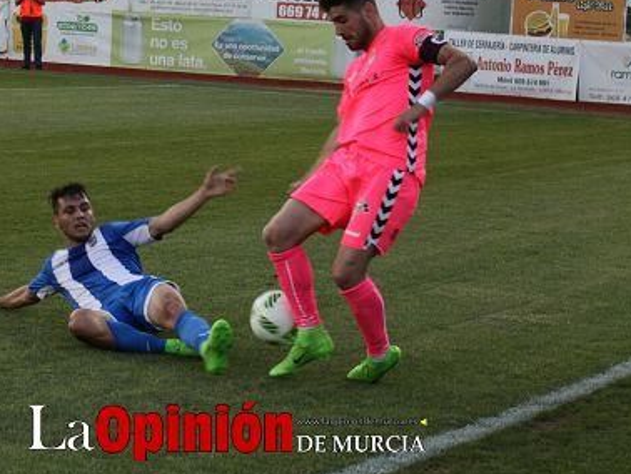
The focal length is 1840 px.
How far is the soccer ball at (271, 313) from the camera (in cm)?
829.7
